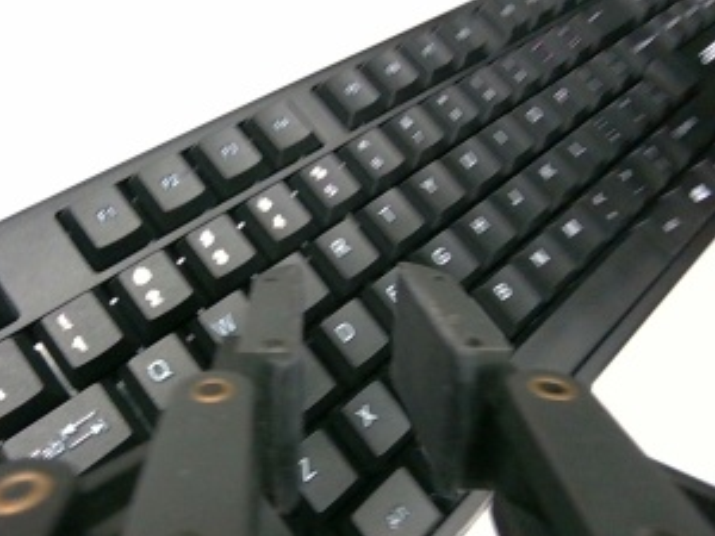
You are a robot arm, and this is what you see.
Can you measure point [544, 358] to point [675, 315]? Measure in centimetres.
8.0 centimetres.
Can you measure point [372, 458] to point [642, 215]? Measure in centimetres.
13.4 centimetres.
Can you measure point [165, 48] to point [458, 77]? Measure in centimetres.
10.5 centimetres.
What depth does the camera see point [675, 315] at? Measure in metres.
0.199 metres.
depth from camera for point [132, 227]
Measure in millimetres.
122 millimetres.
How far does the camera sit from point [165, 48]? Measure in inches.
7.0 inches.
